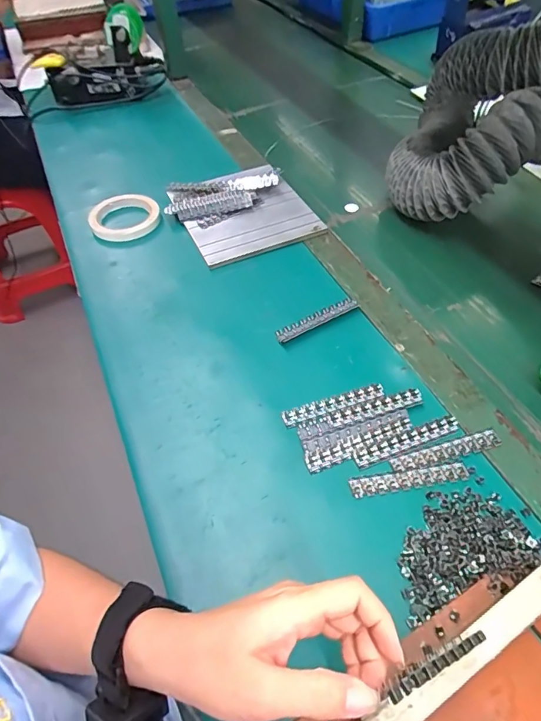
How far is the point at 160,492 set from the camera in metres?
0.400

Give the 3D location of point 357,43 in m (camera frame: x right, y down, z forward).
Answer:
(0.222, -0.806, 1.125)

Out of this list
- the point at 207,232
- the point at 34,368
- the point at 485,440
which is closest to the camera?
the point at 485,440

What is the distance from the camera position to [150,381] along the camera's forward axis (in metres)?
0.482

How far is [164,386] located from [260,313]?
0.470 ft

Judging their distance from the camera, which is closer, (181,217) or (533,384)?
(533,384)

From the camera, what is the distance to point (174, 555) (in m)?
0.367

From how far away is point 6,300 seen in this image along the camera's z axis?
1.510 m

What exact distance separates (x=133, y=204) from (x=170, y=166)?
23.3 cm

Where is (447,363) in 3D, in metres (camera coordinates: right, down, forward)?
(0.194, 0.004, 0.484)

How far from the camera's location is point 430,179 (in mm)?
577

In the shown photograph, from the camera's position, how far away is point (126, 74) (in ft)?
2.909

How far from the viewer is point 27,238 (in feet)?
5.551

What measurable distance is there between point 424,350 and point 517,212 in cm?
37.1

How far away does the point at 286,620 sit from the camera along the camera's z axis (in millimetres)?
226

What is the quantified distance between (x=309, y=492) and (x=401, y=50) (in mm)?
1239

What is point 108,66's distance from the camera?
0.873 metres

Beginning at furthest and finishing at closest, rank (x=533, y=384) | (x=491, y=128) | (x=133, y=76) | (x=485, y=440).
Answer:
(x=133, y=76), (x=491, y=128), (x=533, y=384), (x=485, y=440)

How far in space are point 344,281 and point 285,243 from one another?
108mm

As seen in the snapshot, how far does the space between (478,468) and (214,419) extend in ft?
0.833

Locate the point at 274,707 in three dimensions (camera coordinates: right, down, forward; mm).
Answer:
(2, 162, 207)

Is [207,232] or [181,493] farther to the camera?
[207,232]
